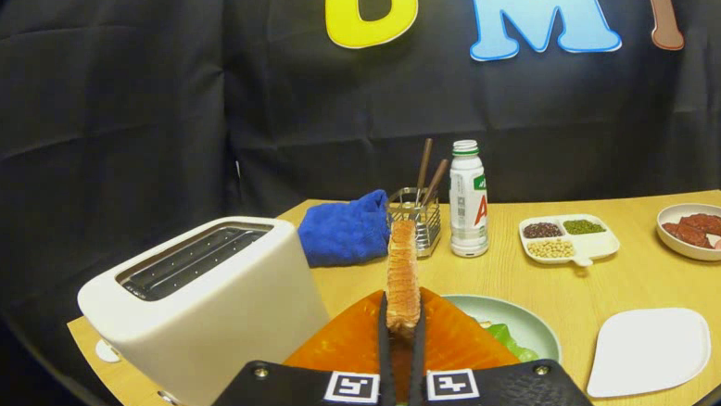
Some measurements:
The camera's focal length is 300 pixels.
1. Who is nearer to the camera, the plate seen at <535, 323> or pixel <213, 193>? Format: JSON
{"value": "plate seen at <535, 323>"}
2. Is pixel <176, 175> nearer the camera than pixel <536, 334>, or is it the reverse? Format: JSON
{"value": "pixel <536, 334>"}
3. Does the gap between the lens and pixel <642, 250> exceed 200 millimetres? Format: JSON
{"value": true}
4. dist pixel <341, 248> to the plate seen at <535, 323> in mm? Format: JSON
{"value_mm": 321}
5. farther from camera: pixel <434, 95> or pixel <341, 248>? Format: JSON
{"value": "pixel <434, 95>"}
6. the depth at pixel <368, 149> in mm? Format: JSON
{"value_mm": 771}
7. Quick check: how far is pixel <536, 334> from pixel <368, 149> in mm? Format: JSON
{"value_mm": 635}
